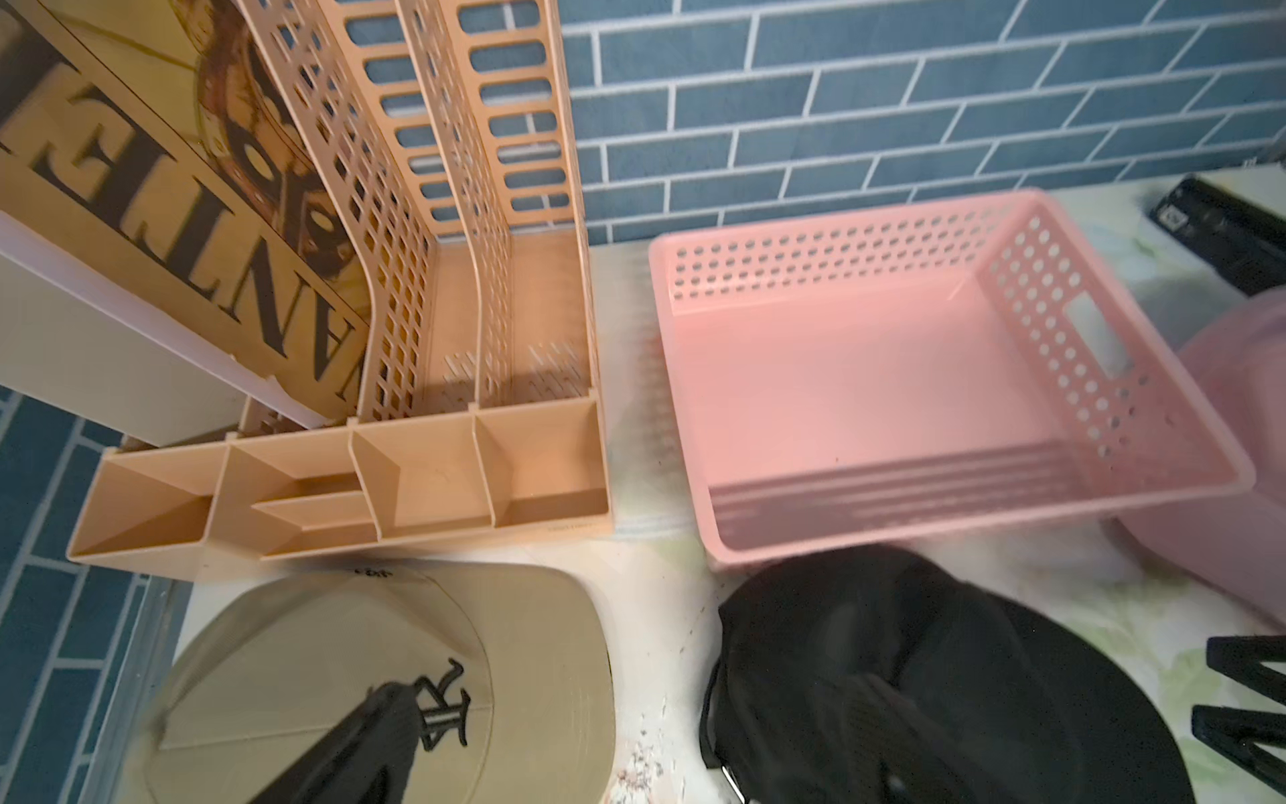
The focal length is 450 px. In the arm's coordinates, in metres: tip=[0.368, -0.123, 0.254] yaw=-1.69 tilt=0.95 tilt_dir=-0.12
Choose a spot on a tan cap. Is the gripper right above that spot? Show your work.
Tan cap: pixel (348, 660)
Where the gripper would land: (632, 684)
Offset right in the image ≈ -0.146 m
Offset up in the image ≈ 0.012 m
Image right, in the arm's axes = (cos(yaw), sin(yaw)) = (cos(-1.69), sin(-1.69)) = (-0.119, -0.993)
Image up, in the arm's axes = (-sin(yaw), cos(yaw)) = (0.993, -0.119)
Move = offset right * image right + offset up * image up = -0.146 * (-0.119, -0.993) + 0.012 * (0.993, -0.119) = (0.029, 0.144) m
Target = tip + move = (0.368, -0.123) + (0.029, 0.144) = (0.397, 0.021) m
Distance to move = sqrt(0.029^2 + 0.144^2) = 0.147 m
Lined up (within 0.02 m)? 0.147 >= 0.02, so no
